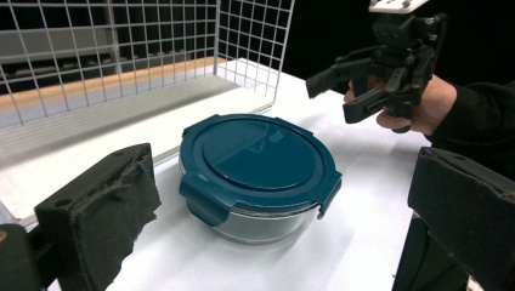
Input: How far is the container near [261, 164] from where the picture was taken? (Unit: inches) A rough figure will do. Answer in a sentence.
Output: Seen from the camera, the container near [261, 164] lies at a depth of 9 inches.
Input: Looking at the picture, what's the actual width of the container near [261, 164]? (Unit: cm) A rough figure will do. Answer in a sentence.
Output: The real-world width of the container near [261, 164] is close to 14 centimetres.
